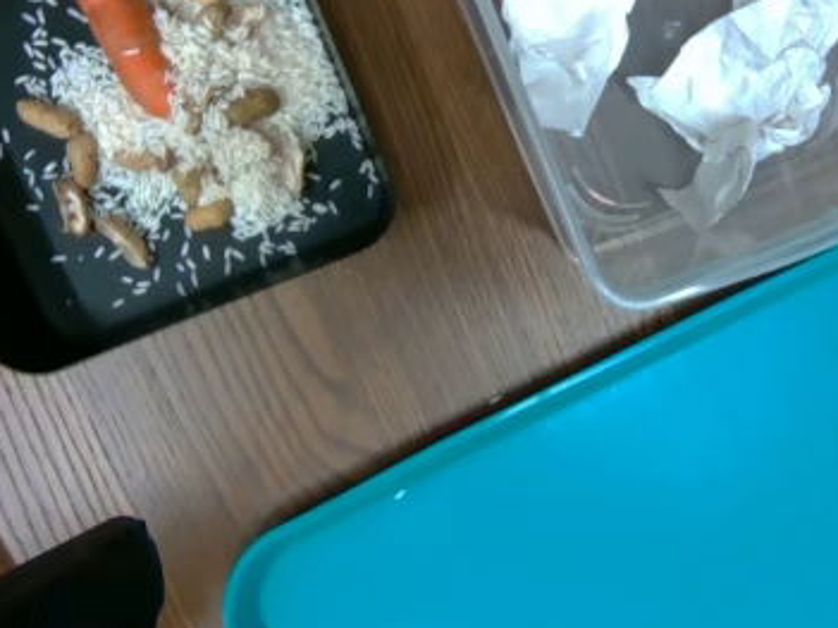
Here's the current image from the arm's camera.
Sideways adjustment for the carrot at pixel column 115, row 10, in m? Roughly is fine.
Looks like 0.17 metres to the left.
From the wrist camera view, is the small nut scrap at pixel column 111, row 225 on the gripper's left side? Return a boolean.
True
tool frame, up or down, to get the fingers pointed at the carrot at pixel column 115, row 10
To aim directly at the carrot at pixel column 115, row 10, the end effector must shift, in its own frame, up.
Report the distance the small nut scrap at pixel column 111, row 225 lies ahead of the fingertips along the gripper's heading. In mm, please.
255 millimetres ahead.
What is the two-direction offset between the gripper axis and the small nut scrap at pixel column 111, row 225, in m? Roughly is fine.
It's 0.19 metres to the left and 0.06 metres down in the gripper's frame.
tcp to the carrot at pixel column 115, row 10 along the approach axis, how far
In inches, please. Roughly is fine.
Roughly 10 inches.
